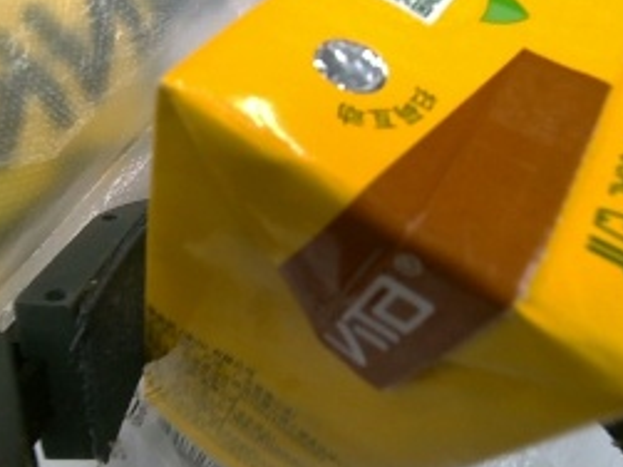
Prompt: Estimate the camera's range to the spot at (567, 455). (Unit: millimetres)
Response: Close to 144mm.

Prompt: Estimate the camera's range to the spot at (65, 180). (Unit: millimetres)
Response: Close to 131mm.

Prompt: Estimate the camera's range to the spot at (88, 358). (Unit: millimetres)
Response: Close to 69mm.

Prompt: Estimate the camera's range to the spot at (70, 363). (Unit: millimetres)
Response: Close to 68mm.

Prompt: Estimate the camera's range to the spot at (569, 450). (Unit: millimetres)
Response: Close to 145mm.

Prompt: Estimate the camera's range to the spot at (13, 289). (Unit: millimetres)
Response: Close to 124mm.

